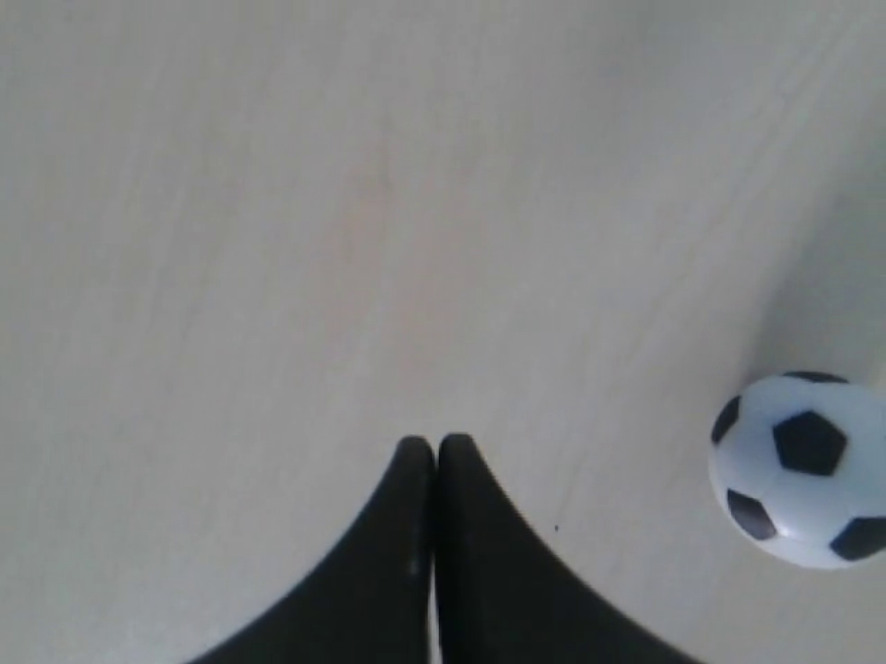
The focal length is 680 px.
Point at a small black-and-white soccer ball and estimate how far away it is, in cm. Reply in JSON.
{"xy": [798, 455], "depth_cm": 11.6}
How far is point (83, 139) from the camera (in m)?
0.13
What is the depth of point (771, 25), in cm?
12.4
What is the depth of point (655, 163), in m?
0.13
